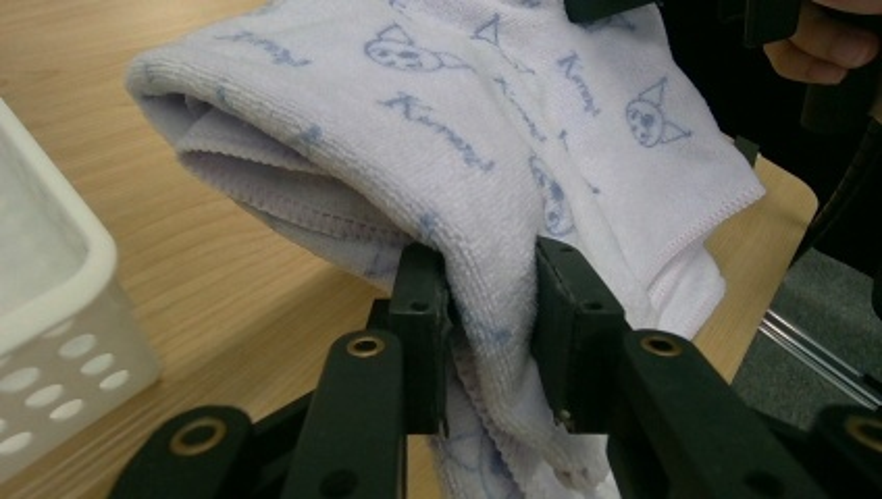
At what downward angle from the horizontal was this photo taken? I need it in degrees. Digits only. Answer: 51
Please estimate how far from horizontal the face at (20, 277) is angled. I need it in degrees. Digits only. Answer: 1
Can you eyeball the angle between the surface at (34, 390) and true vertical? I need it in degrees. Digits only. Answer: 3
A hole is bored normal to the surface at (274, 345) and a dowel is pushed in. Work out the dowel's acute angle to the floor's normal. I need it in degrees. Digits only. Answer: 0
